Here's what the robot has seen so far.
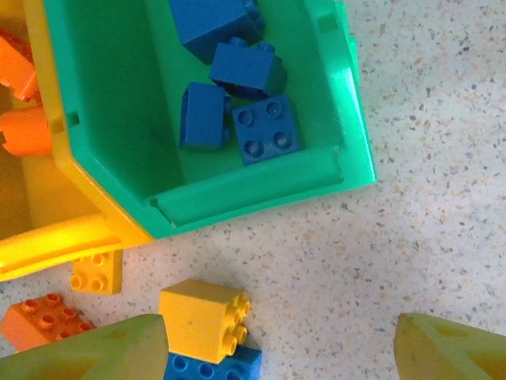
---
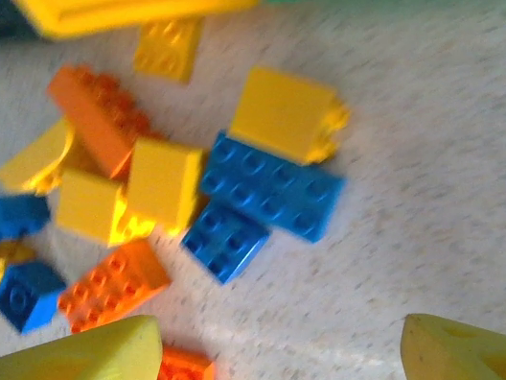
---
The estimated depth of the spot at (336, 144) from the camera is 17.6 cm.
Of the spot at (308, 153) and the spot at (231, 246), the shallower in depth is the spot at (308, 153).
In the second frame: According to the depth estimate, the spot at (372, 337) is 17.7 cm from the camera.
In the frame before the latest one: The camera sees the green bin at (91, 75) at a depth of 17.4 cm.
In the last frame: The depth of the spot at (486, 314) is 15.8 cm.
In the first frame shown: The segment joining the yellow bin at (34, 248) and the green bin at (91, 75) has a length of 11.0 cm.
